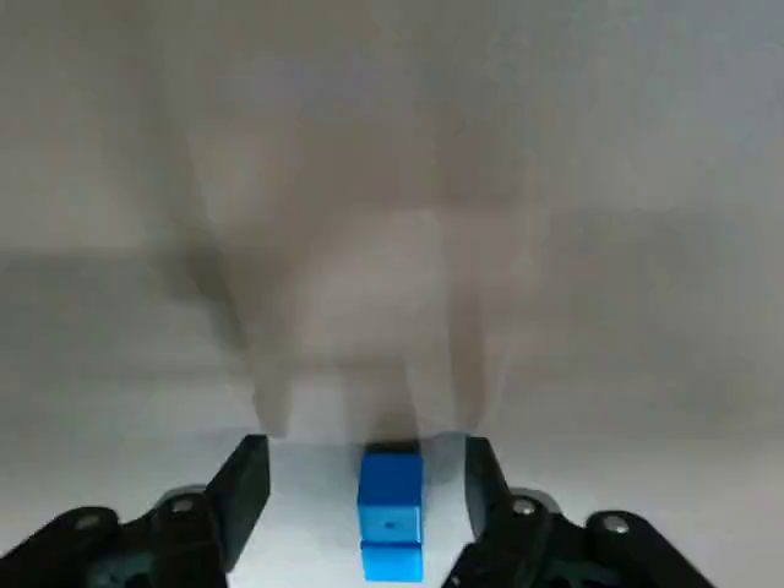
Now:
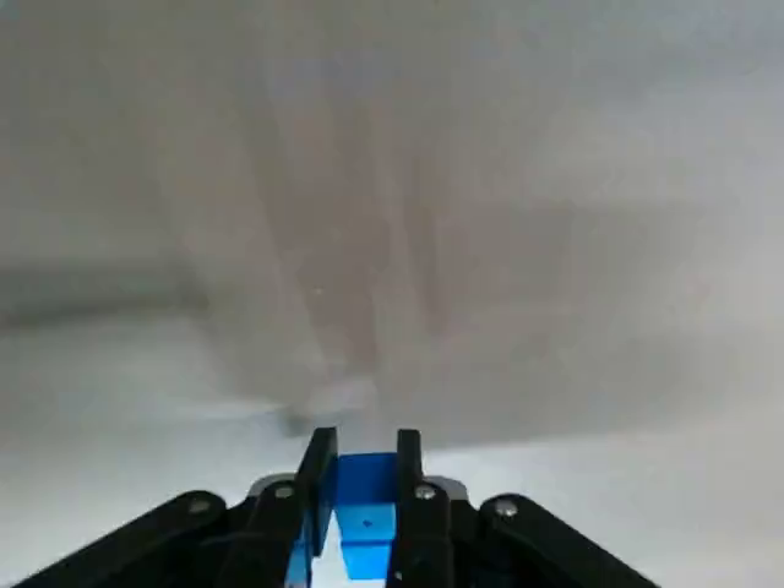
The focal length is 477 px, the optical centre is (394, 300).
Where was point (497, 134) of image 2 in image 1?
[666, 115]
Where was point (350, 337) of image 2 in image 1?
[448, 360]
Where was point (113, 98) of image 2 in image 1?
[191, 56]
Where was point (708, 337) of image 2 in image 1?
out of view
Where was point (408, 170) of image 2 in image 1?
[546, 158]
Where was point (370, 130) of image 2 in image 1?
[505, 105]
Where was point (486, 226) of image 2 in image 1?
[634, 231]
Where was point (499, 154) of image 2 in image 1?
[664, 141]
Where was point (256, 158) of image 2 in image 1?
[359, 136]
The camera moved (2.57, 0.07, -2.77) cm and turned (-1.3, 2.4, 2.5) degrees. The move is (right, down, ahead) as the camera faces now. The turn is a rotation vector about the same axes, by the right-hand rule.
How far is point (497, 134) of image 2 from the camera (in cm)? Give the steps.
In image 1: (666, 115)
Lens distortion: small
Without the rotation = (666, 115) rotated by (1.3, -2.4, -2.5) degrees = (634, 96)
Shift in x = 634 − 497 = 137 px
Pixels from centre = 634 − 394 = 240 px
Depth = (focal length × move right − pixels from centre × move ahead) ÷ shift = (477 × 2.57 − 240 × (-2.77)) ÷ 137 = (1225.89 − (-664.8)) ÷ 137 = 1890.69 ÷ 137 = 13.8 cm
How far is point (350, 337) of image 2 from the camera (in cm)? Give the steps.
In image 1: (448, 360)
Lens distortion: small
Without the rotation = (448, 360) rotated by (1.3, -2.4, -2.5) degrees = (430, 347)
Shift in x = 430 − 350 = 80 px
Pixels from centre = 430 − 394 = 36 px
Depth = (focal length × move right − pixels from centre × move ahead) ÷ shift = (477 × 2.57 − 36 × (-2.77)) ÷ 80 = (1225.89 − (-99.72)) ÷ 80 = 1325.61 ÷ 80 = 16.6 cm
